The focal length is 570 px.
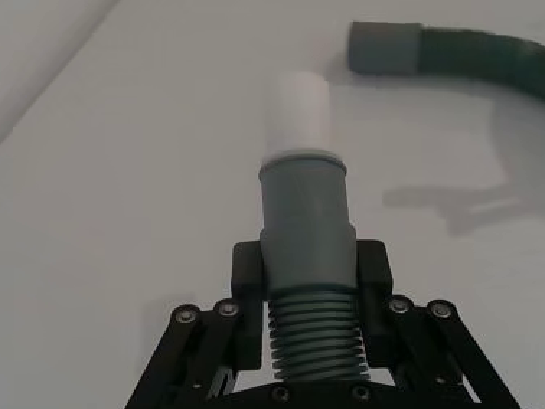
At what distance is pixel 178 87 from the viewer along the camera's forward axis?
0.323m

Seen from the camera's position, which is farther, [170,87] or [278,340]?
[170,87]

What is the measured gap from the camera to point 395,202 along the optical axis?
0.269m

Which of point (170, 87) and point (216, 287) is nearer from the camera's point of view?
point (216, 287)

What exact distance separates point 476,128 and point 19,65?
255mm

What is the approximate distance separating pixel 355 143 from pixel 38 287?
0.165 meters

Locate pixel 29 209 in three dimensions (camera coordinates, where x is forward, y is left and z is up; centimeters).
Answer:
(27.1, 11.5, -0.2)

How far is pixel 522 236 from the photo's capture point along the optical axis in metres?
0.255

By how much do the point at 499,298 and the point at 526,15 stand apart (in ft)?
0.643

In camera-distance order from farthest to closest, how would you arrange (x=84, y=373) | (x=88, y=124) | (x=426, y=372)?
(x=88, y=124), (x=84, y=373), (x=426, y=372)

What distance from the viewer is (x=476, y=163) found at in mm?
282

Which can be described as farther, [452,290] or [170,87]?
[170,87]

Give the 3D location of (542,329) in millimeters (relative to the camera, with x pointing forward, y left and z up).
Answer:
(227, -110, -51)

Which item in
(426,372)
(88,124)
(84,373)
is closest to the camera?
(426,372)

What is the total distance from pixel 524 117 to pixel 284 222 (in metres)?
0.206

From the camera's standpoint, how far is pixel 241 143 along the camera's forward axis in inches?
11.57

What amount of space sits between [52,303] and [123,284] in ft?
0.097

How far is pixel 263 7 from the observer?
371 millimetres

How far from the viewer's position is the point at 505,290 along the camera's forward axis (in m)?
0.238

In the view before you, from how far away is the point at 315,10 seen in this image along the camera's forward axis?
36.7 cm

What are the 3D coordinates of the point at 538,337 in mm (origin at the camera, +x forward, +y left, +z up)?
(225, -107, -54)

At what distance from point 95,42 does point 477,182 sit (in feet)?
0.781

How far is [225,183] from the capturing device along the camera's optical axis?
0.278 metres
